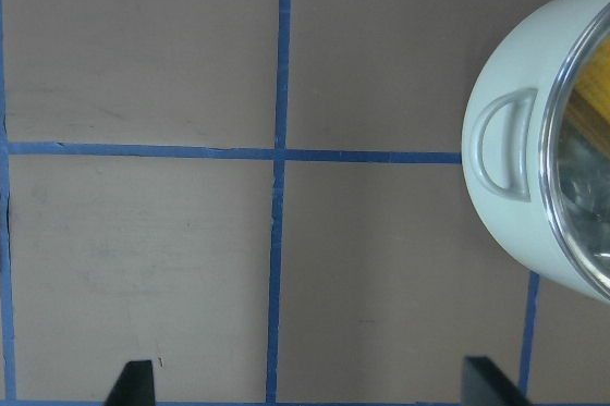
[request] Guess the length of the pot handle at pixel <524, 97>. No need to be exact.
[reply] ~65 millimeters
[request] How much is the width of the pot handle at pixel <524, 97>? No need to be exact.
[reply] ~35 millimeters
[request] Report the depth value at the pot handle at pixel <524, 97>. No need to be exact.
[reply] ~325 millimeters
